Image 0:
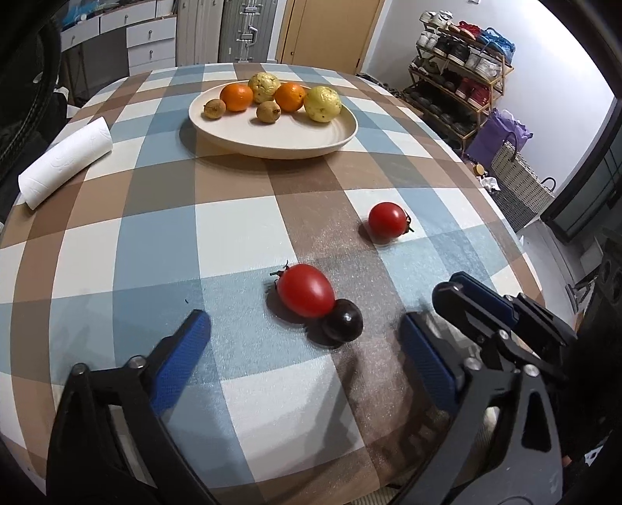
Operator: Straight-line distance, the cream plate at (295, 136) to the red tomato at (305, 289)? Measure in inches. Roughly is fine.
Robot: 8
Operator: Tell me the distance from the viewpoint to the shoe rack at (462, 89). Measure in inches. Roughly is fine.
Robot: 38
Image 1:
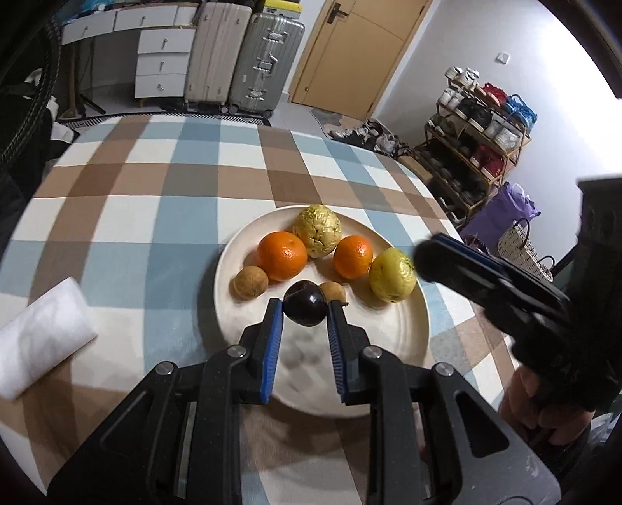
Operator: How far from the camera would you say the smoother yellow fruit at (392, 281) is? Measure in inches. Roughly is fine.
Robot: 8
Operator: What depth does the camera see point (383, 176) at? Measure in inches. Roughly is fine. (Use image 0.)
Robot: 10
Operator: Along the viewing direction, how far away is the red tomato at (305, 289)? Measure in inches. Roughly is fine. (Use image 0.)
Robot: 5
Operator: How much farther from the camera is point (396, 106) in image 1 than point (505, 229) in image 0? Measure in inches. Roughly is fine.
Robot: 64
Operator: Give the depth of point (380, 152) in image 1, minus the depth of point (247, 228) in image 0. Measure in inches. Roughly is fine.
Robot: 52
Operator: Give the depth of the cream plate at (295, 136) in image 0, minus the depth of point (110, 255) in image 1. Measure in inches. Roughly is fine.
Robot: 4
